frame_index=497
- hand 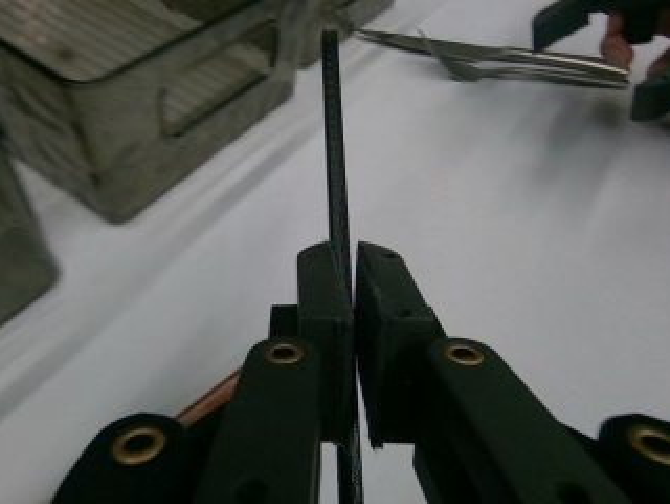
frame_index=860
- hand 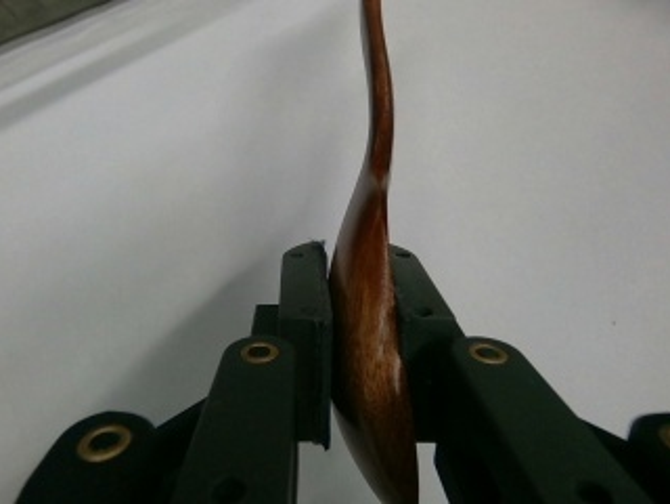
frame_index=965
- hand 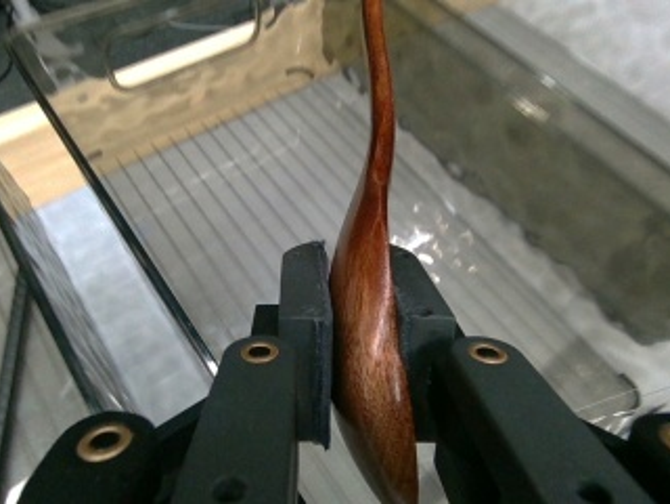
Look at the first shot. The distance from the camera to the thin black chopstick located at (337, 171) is 13cm.
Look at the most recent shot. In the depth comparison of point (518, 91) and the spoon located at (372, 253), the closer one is the spoon located at (372, 253).
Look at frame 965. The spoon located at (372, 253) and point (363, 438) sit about 3cm from each other.
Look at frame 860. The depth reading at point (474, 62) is 22cm.
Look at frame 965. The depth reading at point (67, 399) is 17cm.
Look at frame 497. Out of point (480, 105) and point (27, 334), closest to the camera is point (27, 334).
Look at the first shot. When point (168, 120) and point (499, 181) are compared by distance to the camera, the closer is point (168, 120).
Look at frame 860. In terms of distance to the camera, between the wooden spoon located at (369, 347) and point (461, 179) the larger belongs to point (461, 179).
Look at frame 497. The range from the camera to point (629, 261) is 26cm.
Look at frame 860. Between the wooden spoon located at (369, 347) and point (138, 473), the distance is 4cm.
